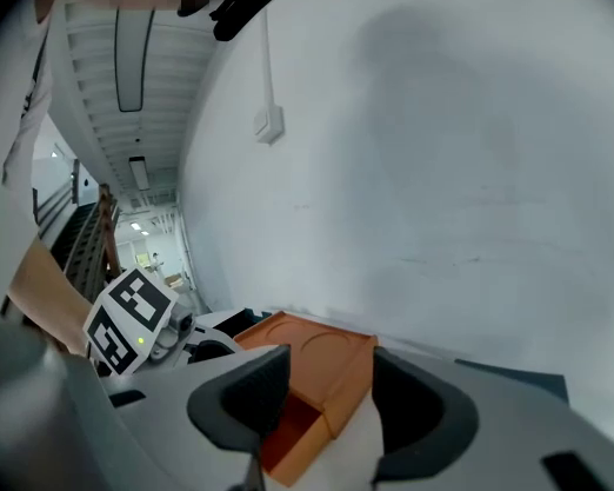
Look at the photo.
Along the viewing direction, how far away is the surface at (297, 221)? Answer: 493mm
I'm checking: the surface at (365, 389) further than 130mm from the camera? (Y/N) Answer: Y
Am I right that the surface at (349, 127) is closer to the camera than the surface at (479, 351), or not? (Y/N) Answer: N
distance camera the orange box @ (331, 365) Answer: 217mm
